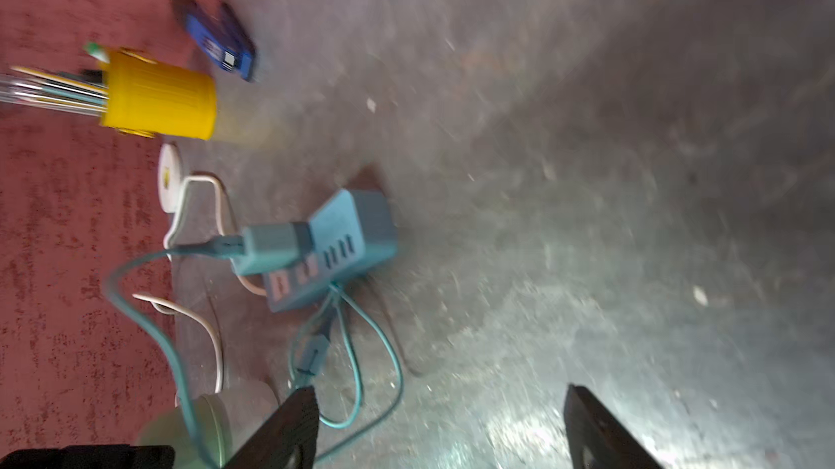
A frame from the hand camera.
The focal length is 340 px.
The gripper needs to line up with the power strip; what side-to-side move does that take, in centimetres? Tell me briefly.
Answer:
Approximately 6.3 cm left.
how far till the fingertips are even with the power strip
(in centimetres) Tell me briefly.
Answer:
Estimated 14.2 cm.
